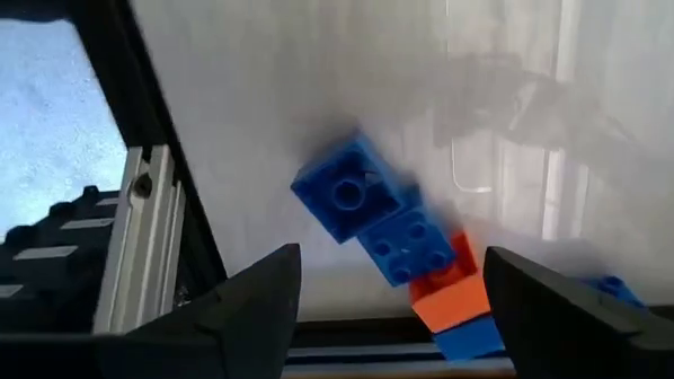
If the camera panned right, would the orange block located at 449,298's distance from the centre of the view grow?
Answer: No
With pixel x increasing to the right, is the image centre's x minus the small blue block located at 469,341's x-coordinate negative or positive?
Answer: Negative
